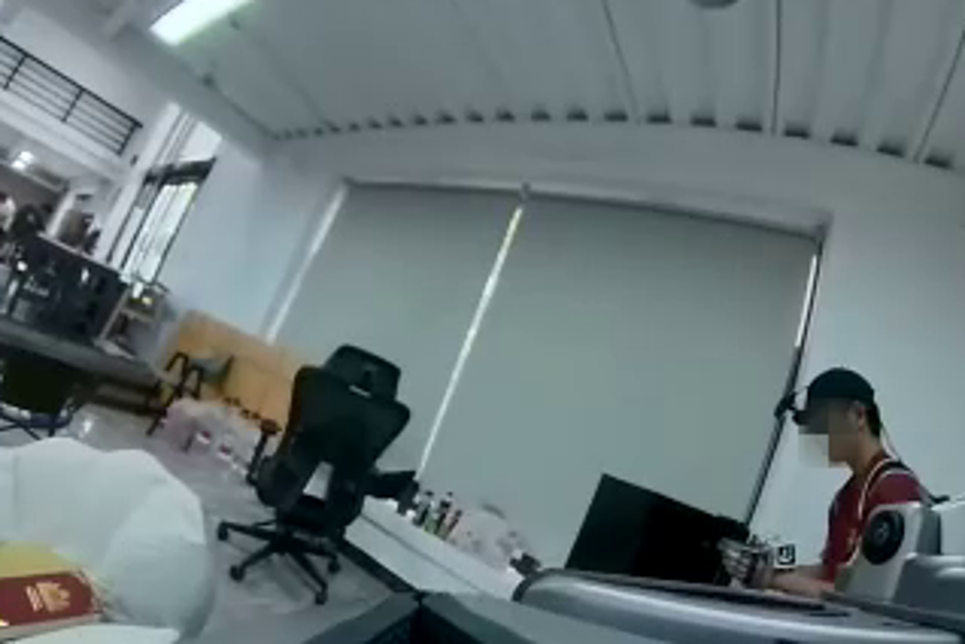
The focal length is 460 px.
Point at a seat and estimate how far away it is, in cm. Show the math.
Position in the image: (344, 426)
Edge pixels: (258, 462), (360, 509)
Apparent size = √((360 − 258)² + (509 − 462)²) = 112 px
Physical size ≈ 51.5 cm
Depth = focal length × physical size / apparent size = 460 × 51.5 / 112 = 211.5 cm
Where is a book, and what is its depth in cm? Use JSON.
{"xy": [62, 599], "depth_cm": 89.4}
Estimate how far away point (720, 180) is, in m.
2.024
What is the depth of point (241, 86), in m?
3.589
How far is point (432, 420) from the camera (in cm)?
289.8
